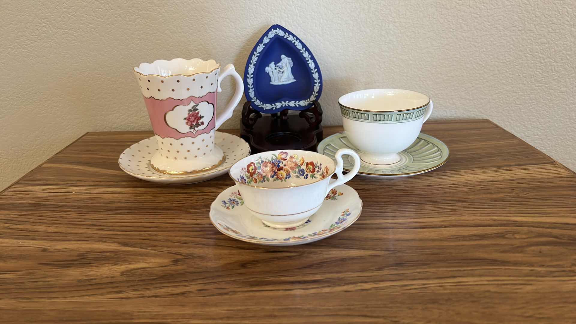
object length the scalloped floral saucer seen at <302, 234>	5.3 in
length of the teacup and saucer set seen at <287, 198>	5.2 in
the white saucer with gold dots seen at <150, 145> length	5.9 in
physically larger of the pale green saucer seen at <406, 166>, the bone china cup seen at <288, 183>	the pale green saucer
